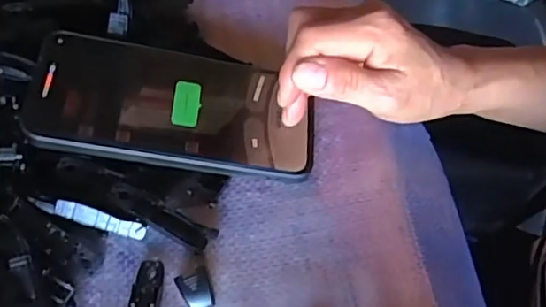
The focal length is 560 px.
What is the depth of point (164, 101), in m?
0.333
